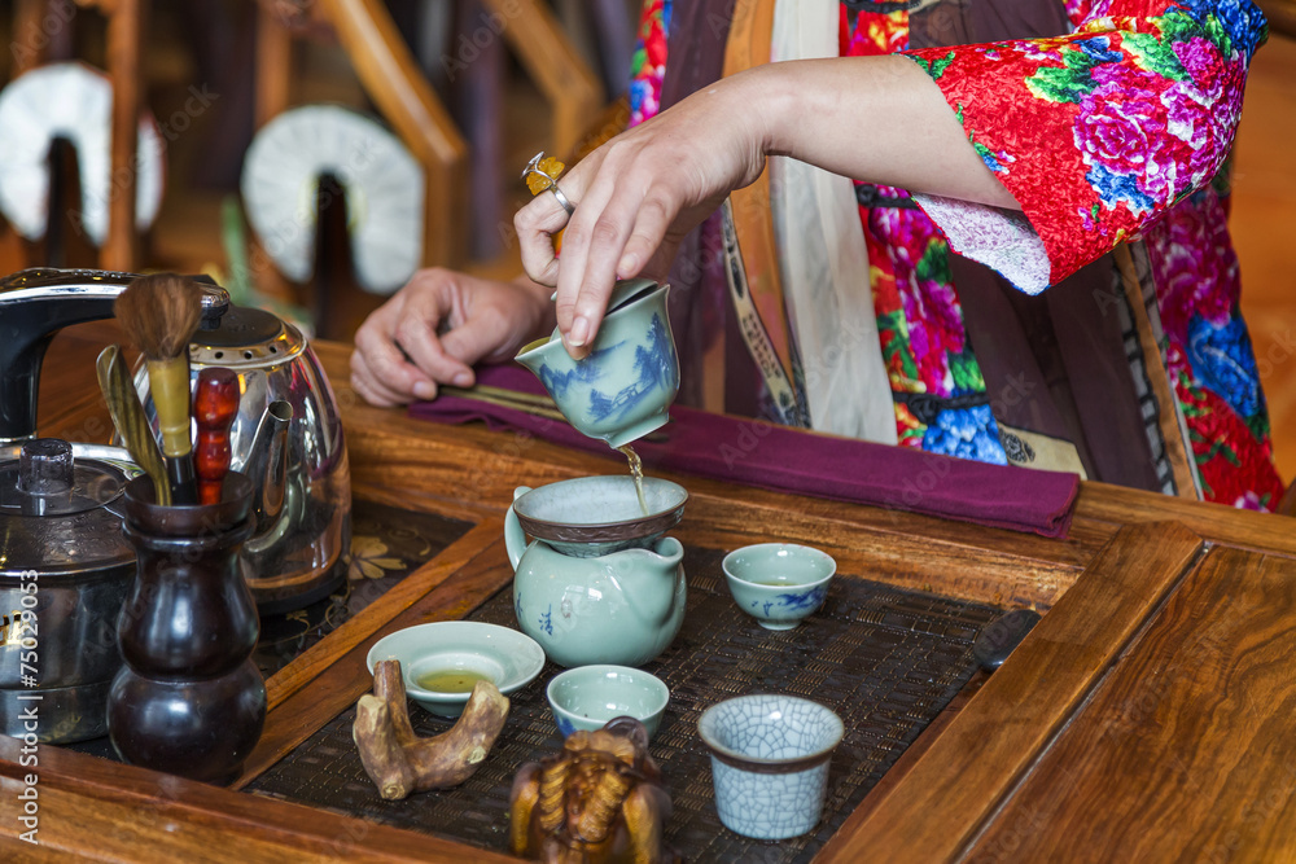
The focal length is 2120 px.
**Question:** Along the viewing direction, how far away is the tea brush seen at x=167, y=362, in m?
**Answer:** Looks like 0.995 metres.

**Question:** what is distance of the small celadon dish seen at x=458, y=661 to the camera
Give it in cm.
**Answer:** I'd say 118.4 centimetres.

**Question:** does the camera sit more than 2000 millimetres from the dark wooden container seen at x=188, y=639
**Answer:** no

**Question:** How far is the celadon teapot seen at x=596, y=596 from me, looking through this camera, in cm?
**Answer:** 116.7 centimetres from the camera.

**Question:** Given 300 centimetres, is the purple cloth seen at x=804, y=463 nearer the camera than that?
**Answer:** yes

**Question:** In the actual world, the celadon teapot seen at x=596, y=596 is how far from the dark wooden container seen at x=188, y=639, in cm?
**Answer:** Best guess: 23.6 centimetres.

